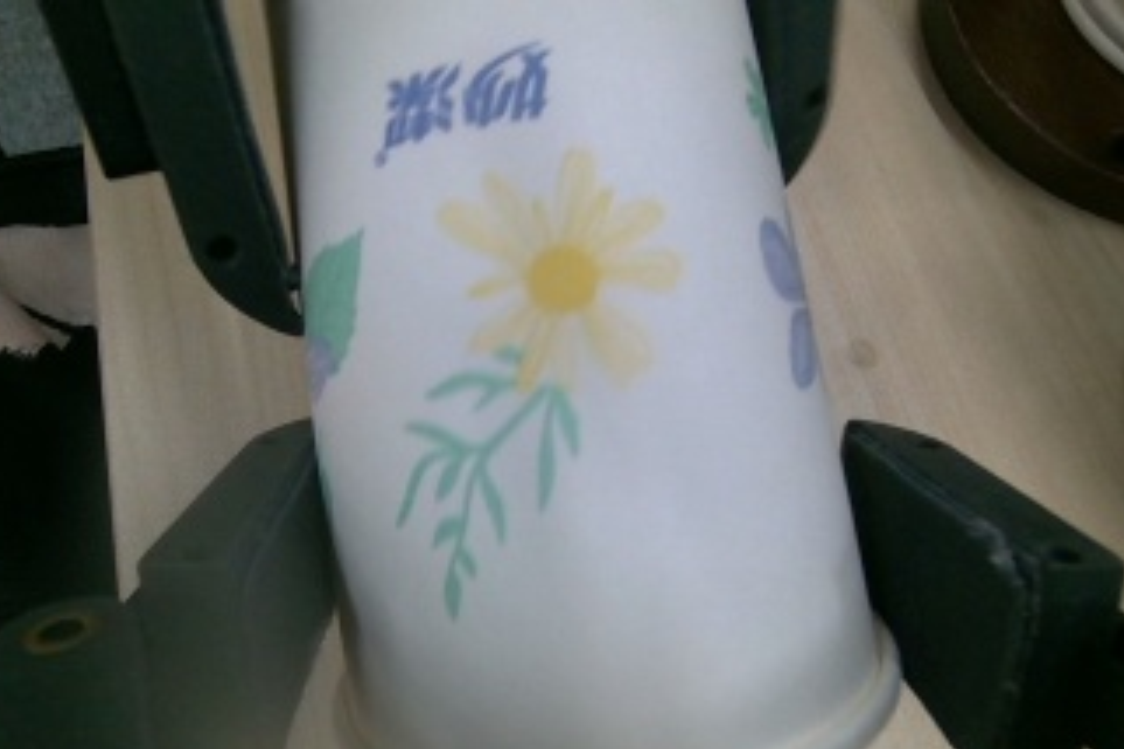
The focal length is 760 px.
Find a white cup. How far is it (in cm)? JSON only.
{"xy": [621, 659], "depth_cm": 5.5}
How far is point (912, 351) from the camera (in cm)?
15.3
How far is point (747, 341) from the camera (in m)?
0.06
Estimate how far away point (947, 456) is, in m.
0.08
